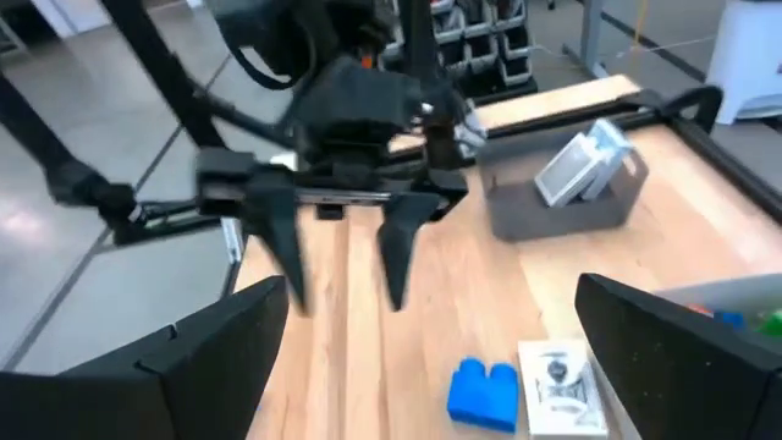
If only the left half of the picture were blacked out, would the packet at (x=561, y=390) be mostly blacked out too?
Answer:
no
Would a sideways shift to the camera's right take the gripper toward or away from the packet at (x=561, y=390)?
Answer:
toward
